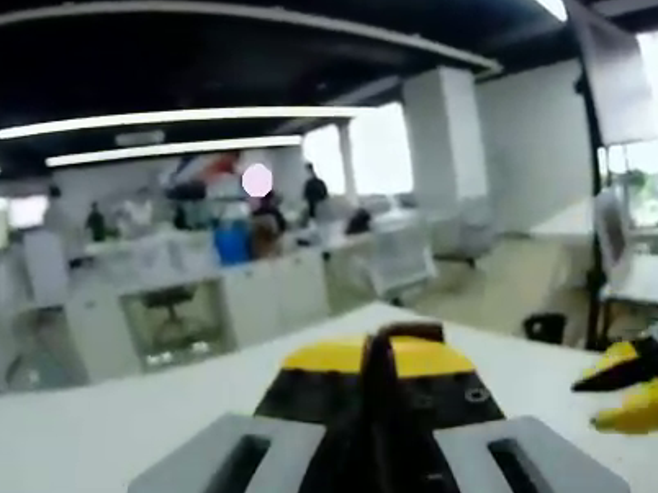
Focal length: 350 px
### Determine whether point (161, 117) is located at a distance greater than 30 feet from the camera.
no

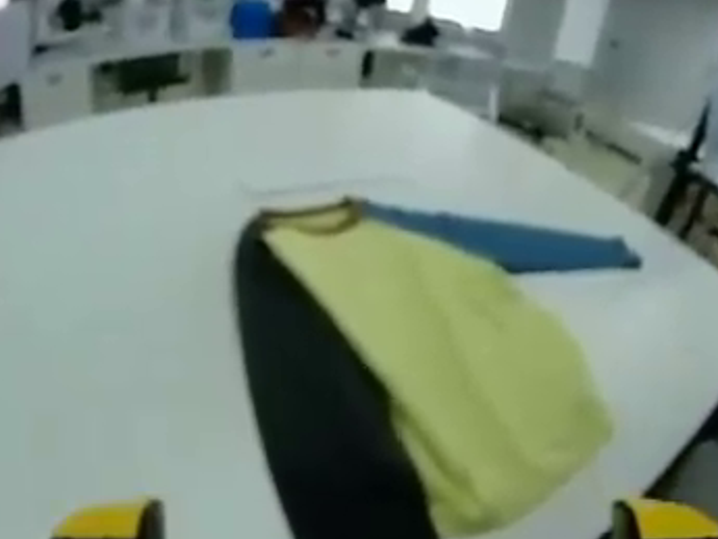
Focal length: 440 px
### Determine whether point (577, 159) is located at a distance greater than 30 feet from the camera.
no

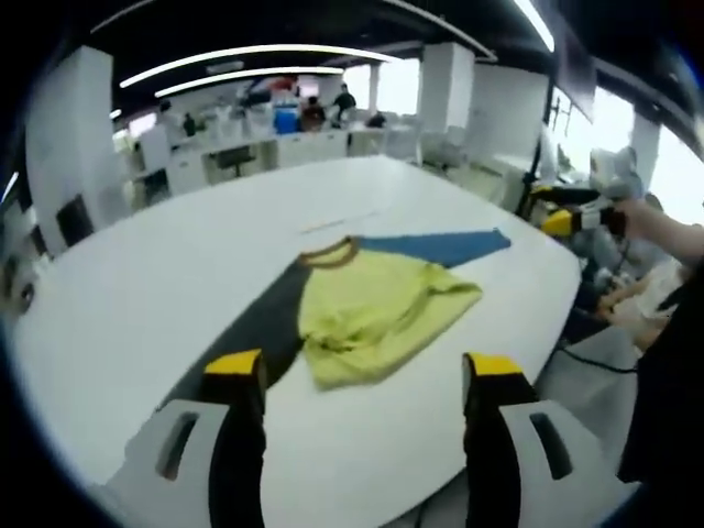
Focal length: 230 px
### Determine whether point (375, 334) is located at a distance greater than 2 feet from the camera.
no

